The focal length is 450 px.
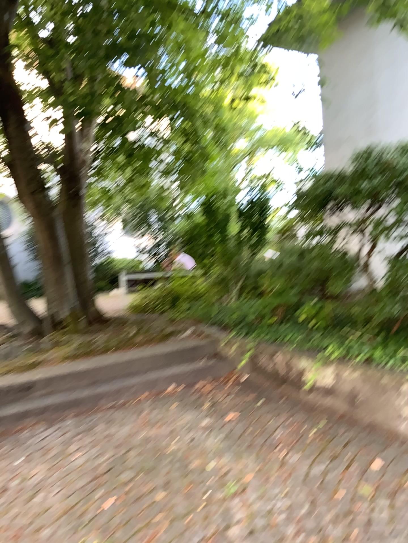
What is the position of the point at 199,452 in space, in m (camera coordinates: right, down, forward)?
(-0.02, 1.13, 2.72)

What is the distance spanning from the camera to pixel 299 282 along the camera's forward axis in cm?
466

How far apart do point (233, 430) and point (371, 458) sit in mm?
879

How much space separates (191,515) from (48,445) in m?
1.34

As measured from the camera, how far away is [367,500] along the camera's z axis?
2.08 m

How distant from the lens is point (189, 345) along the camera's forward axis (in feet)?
15.2

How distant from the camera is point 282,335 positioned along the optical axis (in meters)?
4.13

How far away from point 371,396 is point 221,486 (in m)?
1.39

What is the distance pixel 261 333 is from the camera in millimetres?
4320

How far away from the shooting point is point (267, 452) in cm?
263

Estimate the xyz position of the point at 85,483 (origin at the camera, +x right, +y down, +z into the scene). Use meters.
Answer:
(-0.65, 1.21, 2.49)

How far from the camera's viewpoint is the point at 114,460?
2.73m

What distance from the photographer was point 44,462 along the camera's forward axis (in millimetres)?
2787

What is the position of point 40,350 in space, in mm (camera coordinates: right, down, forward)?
(-1680, 873, 4660)

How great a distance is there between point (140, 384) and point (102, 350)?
2.57 feet

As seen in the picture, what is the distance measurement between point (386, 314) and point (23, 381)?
3.00m

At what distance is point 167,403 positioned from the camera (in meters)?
3.59

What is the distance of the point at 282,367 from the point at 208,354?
0.83m
